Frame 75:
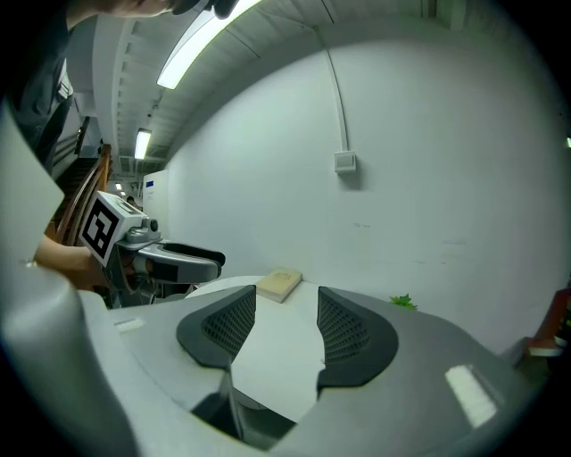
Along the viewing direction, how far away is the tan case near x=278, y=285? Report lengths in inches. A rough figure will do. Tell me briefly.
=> Around 23 inches.
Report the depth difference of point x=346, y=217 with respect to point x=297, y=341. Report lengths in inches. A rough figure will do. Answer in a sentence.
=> Point x=346, y=217 is farther by 9 inches.
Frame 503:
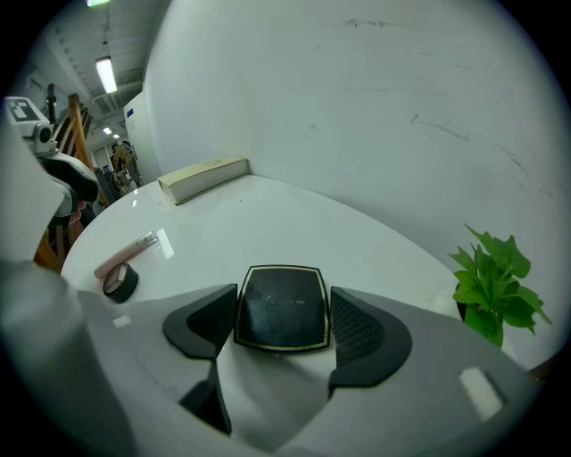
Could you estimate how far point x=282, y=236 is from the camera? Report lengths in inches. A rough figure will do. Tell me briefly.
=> Close to 7 inches.
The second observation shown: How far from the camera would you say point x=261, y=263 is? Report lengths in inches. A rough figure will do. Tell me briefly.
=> Approximately 6 inches.
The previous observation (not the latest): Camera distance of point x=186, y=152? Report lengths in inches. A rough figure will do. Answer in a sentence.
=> Point x=186, y=152 sits about 59 inches away.
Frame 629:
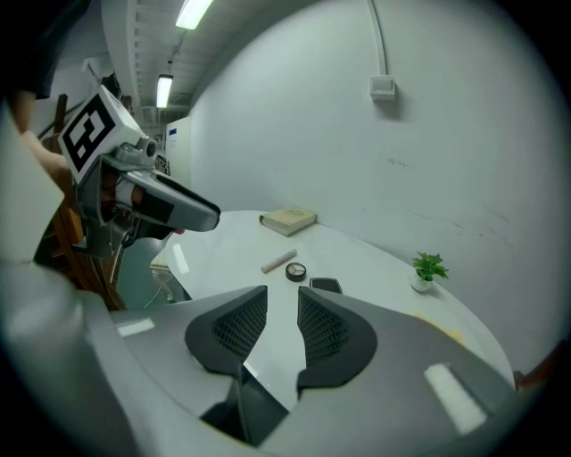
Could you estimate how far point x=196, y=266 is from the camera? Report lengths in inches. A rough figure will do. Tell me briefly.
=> 12 inches, roughly.
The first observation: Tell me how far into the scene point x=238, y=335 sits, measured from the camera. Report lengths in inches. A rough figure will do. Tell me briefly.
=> About 3 inches from the camera.
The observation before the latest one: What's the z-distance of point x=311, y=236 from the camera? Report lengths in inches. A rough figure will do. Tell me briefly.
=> 7 inches, roughly.
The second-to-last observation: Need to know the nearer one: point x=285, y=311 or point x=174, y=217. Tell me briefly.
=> Point x=285, y=311, I think.
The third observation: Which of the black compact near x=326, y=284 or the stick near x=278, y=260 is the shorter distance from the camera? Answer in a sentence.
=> That's the black compact.
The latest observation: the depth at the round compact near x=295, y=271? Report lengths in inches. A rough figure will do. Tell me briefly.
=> 12 inches or so.
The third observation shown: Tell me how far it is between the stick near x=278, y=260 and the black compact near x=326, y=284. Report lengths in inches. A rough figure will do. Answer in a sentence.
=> It's about 5 inches.
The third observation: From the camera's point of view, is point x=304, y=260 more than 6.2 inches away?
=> Yes.
